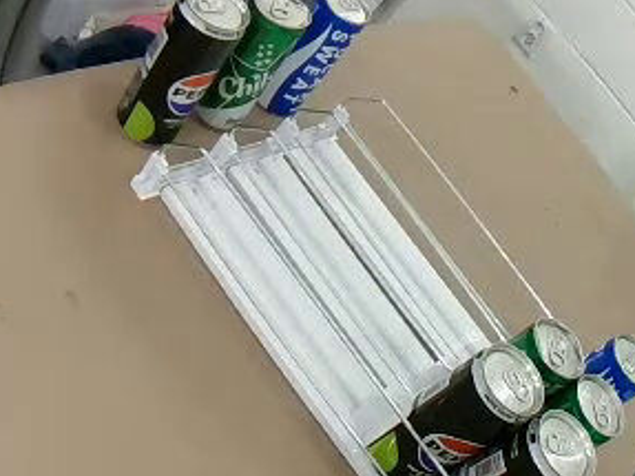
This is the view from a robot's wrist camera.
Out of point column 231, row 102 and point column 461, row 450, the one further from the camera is point column 231, row 102.
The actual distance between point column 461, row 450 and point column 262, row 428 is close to 14.2 cm.
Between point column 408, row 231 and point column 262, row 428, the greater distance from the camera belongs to point column 408, row 231.
